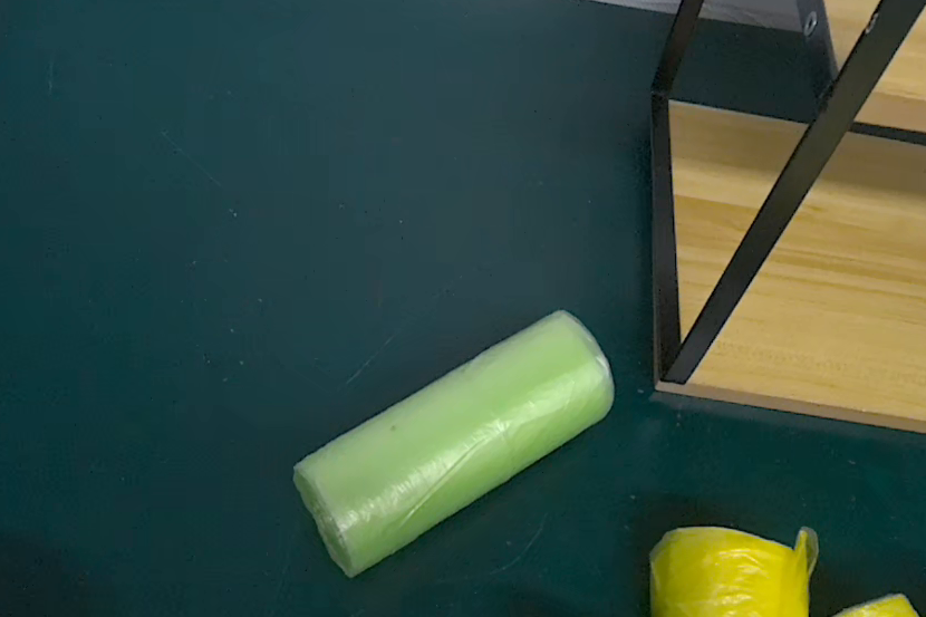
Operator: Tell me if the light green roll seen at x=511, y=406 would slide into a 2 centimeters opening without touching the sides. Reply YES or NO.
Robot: NO
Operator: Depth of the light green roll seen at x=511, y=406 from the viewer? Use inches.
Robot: 12.3 inches from the camera.
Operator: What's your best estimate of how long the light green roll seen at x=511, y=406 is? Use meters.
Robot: Looks like 0.136 meters.
